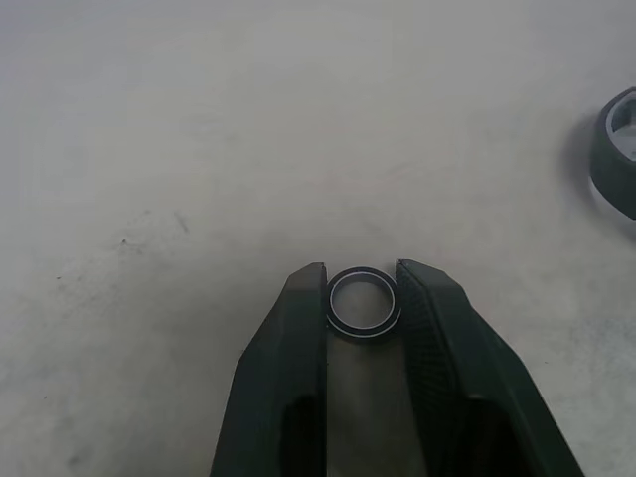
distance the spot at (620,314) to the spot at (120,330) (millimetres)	126
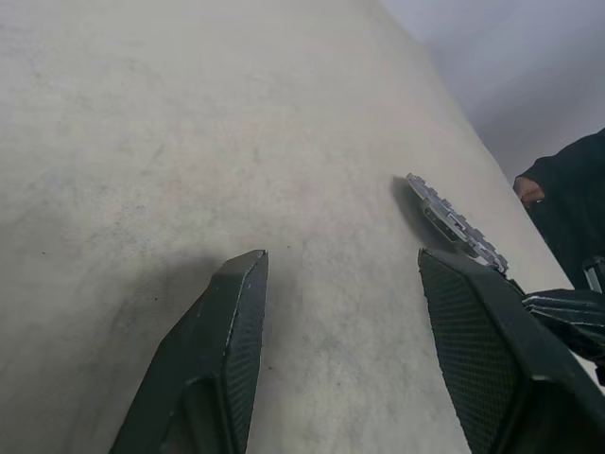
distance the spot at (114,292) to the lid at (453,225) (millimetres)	172
